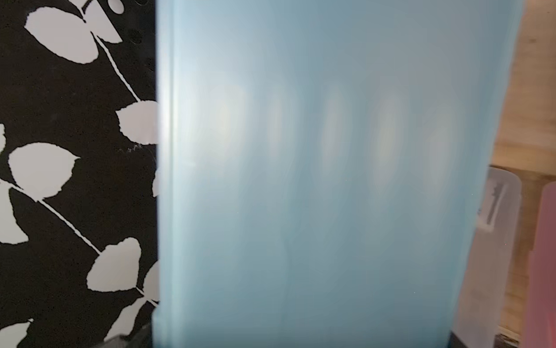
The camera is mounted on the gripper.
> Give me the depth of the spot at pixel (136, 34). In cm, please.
43.8 centimeters
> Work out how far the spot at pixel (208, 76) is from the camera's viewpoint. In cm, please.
5.9 centimeters
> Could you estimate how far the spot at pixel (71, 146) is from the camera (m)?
0.469 meters
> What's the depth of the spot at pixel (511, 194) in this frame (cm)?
33.6 centimeters
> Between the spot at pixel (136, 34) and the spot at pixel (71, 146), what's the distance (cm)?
18.8 centimeters
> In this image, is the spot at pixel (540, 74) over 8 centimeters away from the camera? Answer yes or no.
yes
